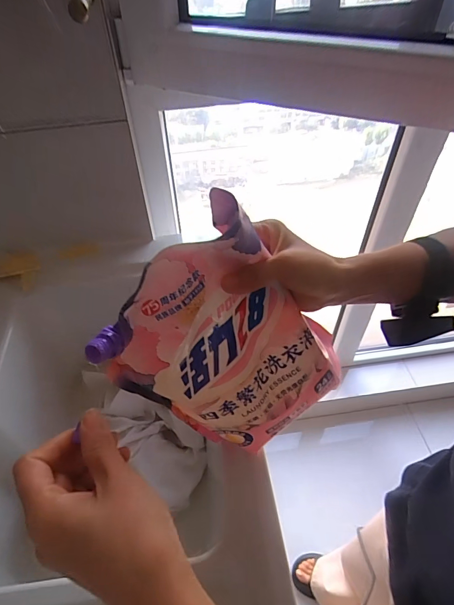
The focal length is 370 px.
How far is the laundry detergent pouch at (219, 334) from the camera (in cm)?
34.1
